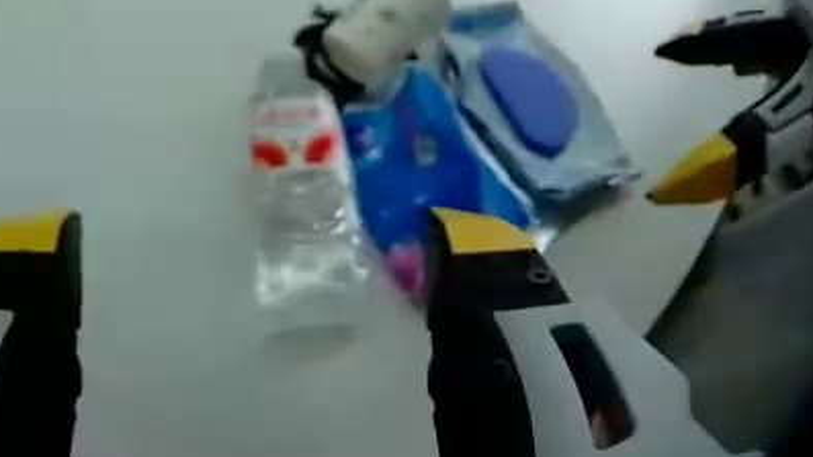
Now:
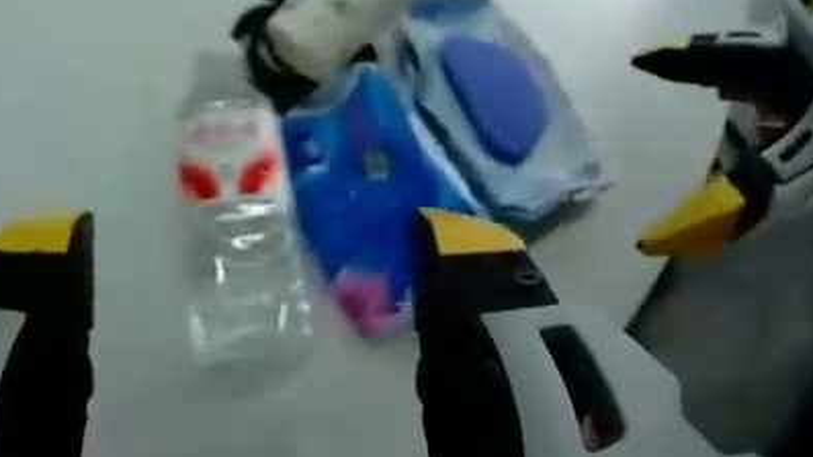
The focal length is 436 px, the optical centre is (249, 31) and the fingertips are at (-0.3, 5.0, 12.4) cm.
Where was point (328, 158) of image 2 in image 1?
[381, 147]
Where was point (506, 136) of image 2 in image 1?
[542, 132]
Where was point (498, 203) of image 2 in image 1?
[537, 188]
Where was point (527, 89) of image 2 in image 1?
[559, 92]
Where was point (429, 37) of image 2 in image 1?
[468, 50]
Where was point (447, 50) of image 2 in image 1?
[484, 60]
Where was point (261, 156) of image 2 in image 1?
[324, 135]
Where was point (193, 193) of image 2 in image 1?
[264, 164]
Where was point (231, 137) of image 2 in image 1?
[297, 118]
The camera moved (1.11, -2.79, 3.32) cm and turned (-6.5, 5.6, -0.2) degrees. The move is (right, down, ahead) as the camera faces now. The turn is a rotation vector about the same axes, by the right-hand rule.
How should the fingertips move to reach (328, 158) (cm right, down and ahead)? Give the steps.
Match in image 1: (381, 147)
Lens distortion: small
With the camera's turn undone = (381, 147) rotated by (6.5, -5.6, 0.2) degrees = (333, 94)
Parallax in y = 94 - 158 = -64 px
Pixels from centre = 94 - 31 = 63 px
Depth = (focal length · move down - pixels from centre · move ahead) / parallax = (436 · (-2.79) - 63 · 3.32) / (-64) = (-1216.44 - 209.16) / (-64) = -1425.6 / (-64) = 22.3 cm
Right of the camera ≈ 4.2 cm
Down from the camera ≈ 6.8 cm
From the fingertips = (right, down, depth) - fingertips = (4.2, 6.8, 22.3) - (-0.3, 5.0, 12.4) = (4.5, 1.8, 9.9) cm
Would the fingertips close on that exact spot? no
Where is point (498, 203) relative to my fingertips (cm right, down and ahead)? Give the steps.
Match in image 1: (537, 188)
Lens distortion: large, but it has little effect on this depth
With the camera's turn undone = (537, 188) rotated by (6.5, -5.6, 0.2) degrees = (471, 128)
Parallax in y = 128 - 203 = -75 px
Pixels from centre = 128 - 31 = 97 px
Depth = (focal length · move down - pixels from centre · move ahead) / parallax = (436 · (-2.79) - 97 · 3.32) / (-75) = (-1216.44 - 322.04) / (-75) = -1538.48 / (-75) = 20.5 cm
Right of the camera ≈ 14.2 cm
Down from the camera ≈ 9.8 cm
From the fingertips = (right, down, depth) - fingertips = (14.2, 9.8, 20.5) - (-0.3, 5.0, 12.4) = (14.5, 4.8, 8.1) cm
Would the fingertips close on that exact spot? no
